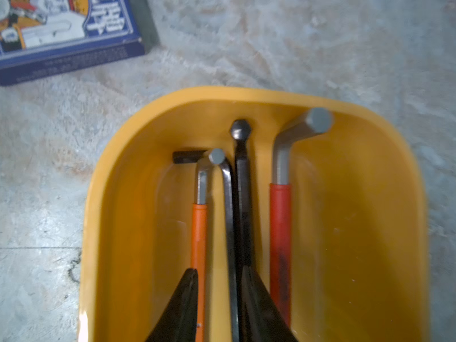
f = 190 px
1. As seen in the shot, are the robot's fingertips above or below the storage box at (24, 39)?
Below.
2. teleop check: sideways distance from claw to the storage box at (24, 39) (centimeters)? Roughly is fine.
Left: 11cm.
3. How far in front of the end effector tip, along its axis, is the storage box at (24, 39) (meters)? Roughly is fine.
0.07m.
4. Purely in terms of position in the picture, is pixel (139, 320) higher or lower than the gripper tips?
Lower.
